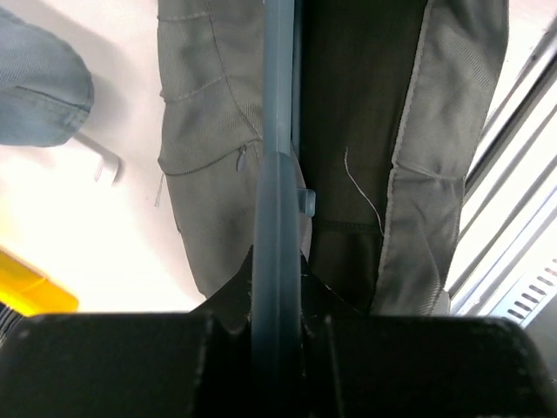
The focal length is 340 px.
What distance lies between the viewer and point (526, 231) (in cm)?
33.5

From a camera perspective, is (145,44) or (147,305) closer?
(145,44)

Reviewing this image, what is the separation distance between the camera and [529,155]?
31.8cm

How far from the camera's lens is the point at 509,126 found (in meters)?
0.317

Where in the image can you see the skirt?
[201, 174]

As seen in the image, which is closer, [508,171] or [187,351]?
[187,351]

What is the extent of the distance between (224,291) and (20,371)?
6.2 centimetres

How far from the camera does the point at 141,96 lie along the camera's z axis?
0.361 meters

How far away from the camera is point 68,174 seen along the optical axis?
398 mm

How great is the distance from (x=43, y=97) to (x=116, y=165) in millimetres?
137

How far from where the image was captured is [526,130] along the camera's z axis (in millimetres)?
313

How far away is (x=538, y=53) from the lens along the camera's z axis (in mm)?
298

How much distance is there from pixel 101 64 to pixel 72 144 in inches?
3.60

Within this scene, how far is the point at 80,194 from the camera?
0.401 meters

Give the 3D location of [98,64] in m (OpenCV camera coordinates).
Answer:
(-0.191, -0.150, 0.359)

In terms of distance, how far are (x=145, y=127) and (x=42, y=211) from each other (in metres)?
0.179

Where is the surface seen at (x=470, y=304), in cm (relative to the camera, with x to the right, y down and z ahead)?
(20.6, 10.5, 36.2)

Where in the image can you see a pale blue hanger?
(276,157)

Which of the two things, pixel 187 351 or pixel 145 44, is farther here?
pixel 145 44
